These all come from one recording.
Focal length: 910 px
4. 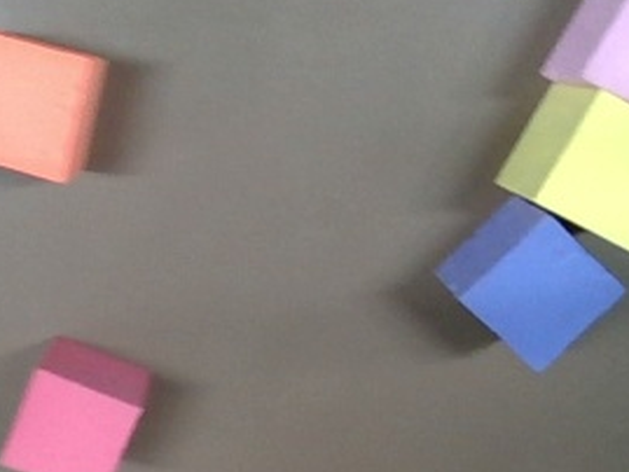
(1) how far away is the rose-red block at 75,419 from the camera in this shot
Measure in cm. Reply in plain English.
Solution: Estimated at 46.2 centimetres.
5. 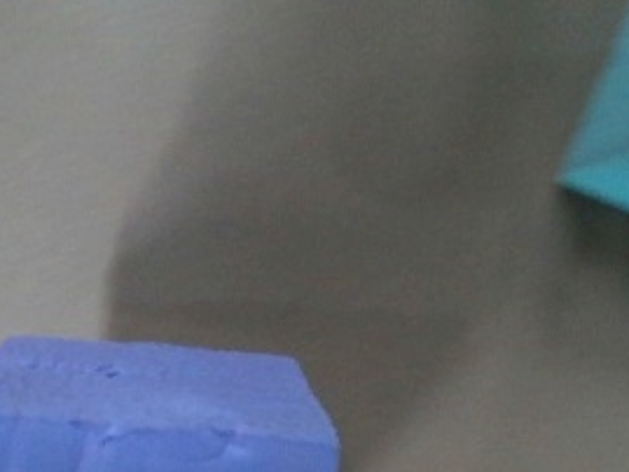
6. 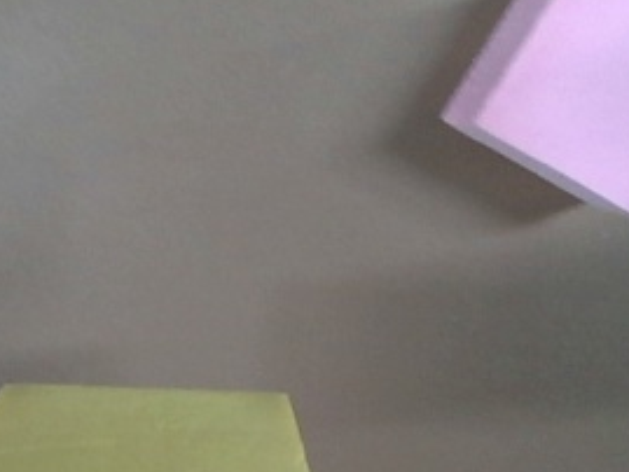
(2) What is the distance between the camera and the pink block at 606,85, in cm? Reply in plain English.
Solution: Estimated at 28.9 centimetres.
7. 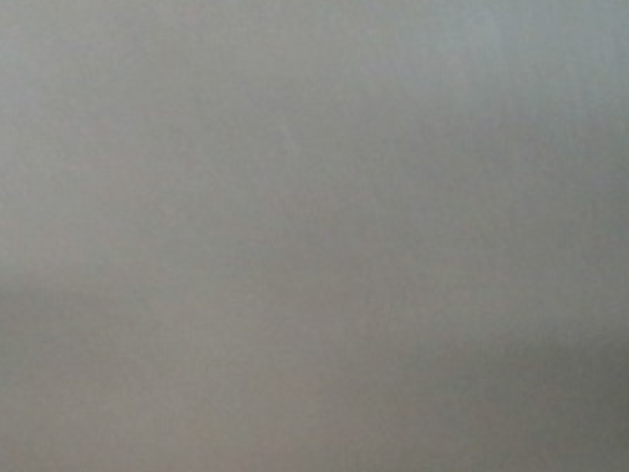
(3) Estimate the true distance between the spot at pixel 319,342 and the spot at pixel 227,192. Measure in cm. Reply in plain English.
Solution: About 4.7 centimetres, straight-line.
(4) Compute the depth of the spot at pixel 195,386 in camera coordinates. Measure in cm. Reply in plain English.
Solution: 24.2 centimetres from the camera.
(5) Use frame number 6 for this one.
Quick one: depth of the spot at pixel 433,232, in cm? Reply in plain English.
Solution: It's 35.3 centimetres away.
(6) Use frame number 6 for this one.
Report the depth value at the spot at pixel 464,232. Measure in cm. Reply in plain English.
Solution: I'd estimate 35.3 centimetres.
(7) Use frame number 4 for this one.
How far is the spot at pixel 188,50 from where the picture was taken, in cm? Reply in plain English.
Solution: About 49.0 centimetres.
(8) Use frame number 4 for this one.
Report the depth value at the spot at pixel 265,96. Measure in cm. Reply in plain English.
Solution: Close to 49.9 centimetres.
